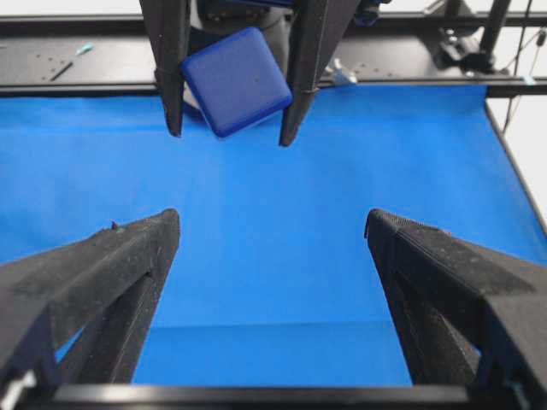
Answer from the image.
**Compute the depth of point [467, 344] in camera coordinates.
[A] 12.7 cm [B] 25.4 cm [C] 6.4 cm [D] 3.2 cm**
[A]

**From the camera's point of view, which is nearer: point [484, 143] or point [444, 341]?
[A] point [484, 143] [B] point [444, 341]**
[B]

**I'd like the distance from the camera to point [193, 166].
[A] 19.4 cm [B] 58.9 cm [C] 33.8 cm**
[B]

**What depth would a depth sensor at the camera report for point [37, 348]?
[A] 8.9 cm [B] 16.9 cm [C] 4.7 cm**
[A]

**From where the camera stands, is point [506, 278] or point [392, 220] closer?
[A] point [506, 278] [B] point [392, 220]**
[A]

**distance from point [193, 166] to point [444, 341]?
[A] 98.8 cm [B] 48.1 cm**
[B]

